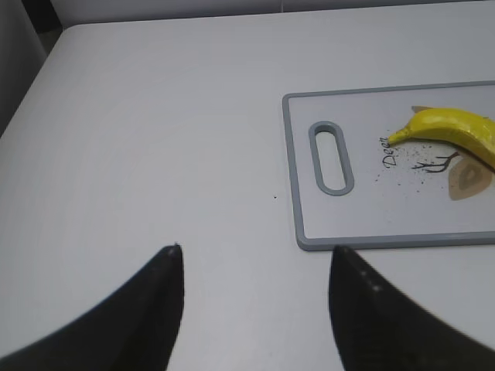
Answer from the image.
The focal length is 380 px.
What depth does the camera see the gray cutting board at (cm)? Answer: 39.0
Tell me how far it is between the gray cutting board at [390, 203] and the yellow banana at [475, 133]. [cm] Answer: 11.9
